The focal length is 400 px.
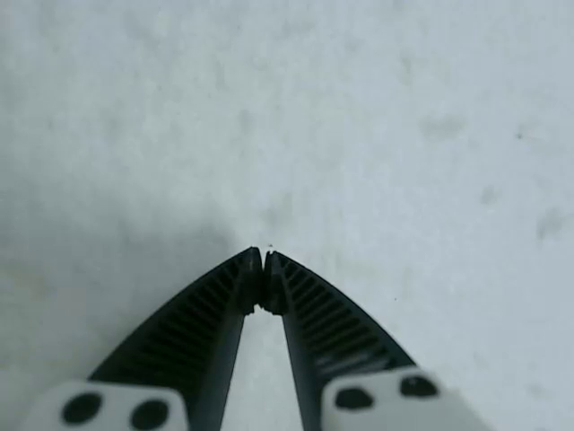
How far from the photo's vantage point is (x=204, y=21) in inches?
6.32

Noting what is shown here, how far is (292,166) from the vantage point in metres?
0.171

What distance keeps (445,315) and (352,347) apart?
12.1 cm

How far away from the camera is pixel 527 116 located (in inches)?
8.20

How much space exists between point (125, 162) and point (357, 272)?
0.105 meters

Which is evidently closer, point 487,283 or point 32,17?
point 32,17

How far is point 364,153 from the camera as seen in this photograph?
0.593ft

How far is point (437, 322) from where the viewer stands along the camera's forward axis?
193 mm

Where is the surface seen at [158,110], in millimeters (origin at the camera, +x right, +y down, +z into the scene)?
(-53, -40, 154)

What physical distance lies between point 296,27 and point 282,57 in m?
0.014

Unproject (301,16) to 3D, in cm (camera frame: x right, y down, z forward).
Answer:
(0.1, -8.5, 17.3)

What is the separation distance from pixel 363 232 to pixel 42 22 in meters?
0.147

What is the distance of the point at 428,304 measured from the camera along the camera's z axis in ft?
0.627

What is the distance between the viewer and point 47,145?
0.143 meters

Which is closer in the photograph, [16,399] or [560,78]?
[16,399]

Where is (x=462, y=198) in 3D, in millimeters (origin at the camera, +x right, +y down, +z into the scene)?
(80, -8, 197)

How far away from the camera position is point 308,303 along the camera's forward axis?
10.5 centimetres

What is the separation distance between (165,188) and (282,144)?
0.051m

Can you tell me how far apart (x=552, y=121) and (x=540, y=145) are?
1.4 centimetres

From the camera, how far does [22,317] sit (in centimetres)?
13.9
